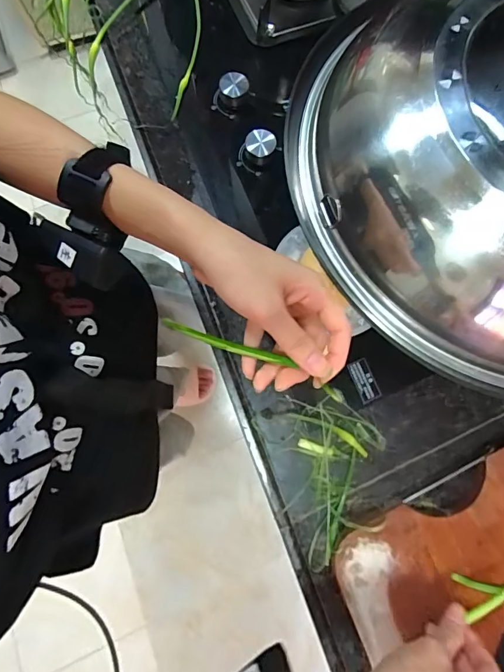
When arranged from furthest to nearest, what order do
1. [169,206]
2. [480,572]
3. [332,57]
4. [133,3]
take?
[133,3]
[480,572]
[332,57]
[169,206]

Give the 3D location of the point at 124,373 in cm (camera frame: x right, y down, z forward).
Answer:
(-11.7, 2.6, 41.2)

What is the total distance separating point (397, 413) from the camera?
1.617 ft

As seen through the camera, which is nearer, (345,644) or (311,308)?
(311,308)

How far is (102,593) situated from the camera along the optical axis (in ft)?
3.97

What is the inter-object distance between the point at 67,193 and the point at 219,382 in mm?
961

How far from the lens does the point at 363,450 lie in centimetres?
48.7

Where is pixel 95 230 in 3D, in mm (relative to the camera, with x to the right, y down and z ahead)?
(-113, -80, 299)

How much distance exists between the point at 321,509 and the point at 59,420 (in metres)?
0.28

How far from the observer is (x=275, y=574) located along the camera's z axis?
120.9 cm

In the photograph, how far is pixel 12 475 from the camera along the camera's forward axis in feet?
0.93

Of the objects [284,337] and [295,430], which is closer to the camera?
[284,337]

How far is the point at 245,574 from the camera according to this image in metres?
1.22

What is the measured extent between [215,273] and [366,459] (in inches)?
12.32

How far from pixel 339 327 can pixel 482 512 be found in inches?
11.79

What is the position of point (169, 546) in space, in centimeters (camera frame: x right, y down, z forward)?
(-20.6, 49.7, 124.1)

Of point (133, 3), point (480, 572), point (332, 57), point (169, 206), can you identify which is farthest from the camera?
point (133, 3)

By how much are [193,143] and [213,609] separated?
112.1 centimetres

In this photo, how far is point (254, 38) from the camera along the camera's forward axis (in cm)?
50.2

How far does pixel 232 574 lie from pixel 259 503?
6.59 inches

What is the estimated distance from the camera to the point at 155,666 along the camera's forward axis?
1.23 metres

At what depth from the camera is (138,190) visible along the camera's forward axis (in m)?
0.27

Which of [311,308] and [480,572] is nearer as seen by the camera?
[311,308]
